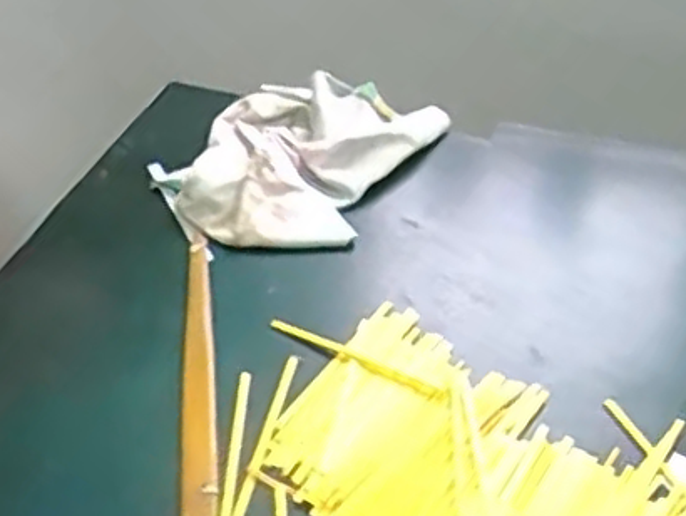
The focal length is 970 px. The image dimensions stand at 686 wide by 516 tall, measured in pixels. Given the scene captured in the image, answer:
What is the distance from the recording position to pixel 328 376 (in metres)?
0.52

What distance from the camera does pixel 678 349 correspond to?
543 millimetres

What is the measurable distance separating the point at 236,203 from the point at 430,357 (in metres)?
0.16

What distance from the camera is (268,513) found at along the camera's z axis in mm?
464

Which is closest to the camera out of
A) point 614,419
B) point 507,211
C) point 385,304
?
point 614,419

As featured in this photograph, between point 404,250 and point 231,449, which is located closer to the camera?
point 231,449

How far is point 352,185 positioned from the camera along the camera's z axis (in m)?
0.63

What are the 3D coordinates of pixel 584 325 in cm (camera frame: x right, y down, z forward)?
(14.0, 3.9, 55.6)

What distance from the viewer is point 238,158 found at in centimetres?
62.6

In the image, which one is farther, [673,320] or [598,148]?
[598,148]

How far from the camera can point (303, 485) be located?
1.545 ft

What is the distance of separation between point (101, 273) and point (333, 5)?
119.2 centimetres

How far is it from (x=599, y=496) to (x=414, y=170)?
27.6cm

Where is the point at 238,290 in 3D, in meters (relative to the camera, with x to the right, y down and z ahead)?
(-0.060, 0.019, 0.569)

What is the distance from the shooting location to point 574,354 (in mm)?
539

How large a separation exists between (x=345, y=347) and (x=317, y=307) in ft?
0.13

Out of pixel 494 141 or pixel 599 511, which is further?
pixel 494 141

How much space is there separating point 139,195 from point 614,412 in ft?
1.09

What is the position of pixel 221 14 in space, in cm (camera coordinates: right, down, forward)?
(-22.7, -45.7, 182.5)

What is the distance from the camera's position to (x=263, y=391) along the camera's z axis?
521mm

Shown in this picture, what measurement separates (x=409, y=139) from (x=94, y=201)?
0.21 meters

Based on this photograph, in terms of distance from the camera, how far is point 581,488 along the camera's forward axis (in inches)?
18.28

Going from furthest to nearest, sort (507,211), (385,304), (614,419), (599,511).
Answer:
(507,211), (385,304), (614,419), (599,511)
